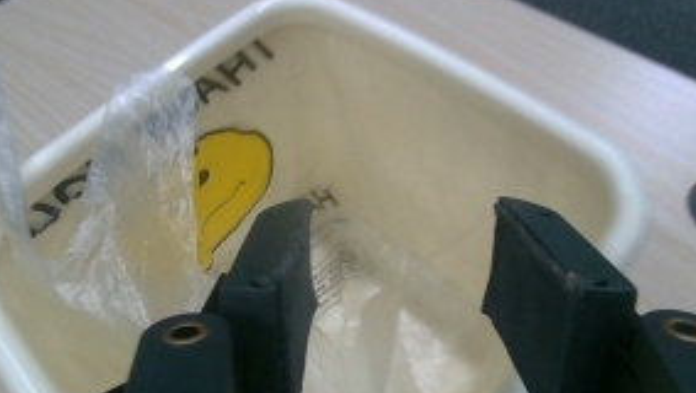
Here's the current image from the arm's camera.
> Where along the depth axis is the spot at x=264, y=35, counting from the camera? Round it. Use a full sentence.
Along the camera's viewing axis, the spot at x=264, y=35 is 21 cm out.
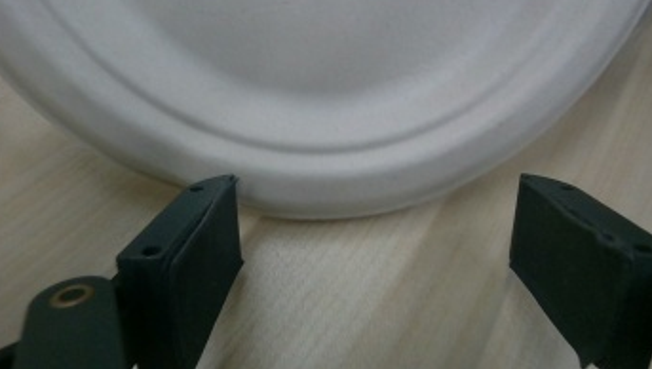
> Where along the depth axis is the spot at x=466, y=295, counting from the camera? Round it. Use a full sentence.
Along the camera's viewing axis, the spot at x=466, y=295 is 11 cm out.
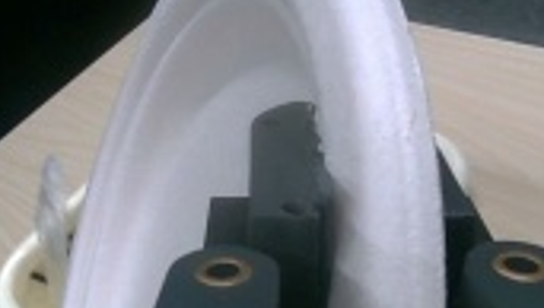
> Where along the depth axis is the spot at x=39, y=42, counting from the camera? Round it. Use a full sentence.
Along the camera's viewing axis, the spot at x=39, y=42 is 110 cm out.
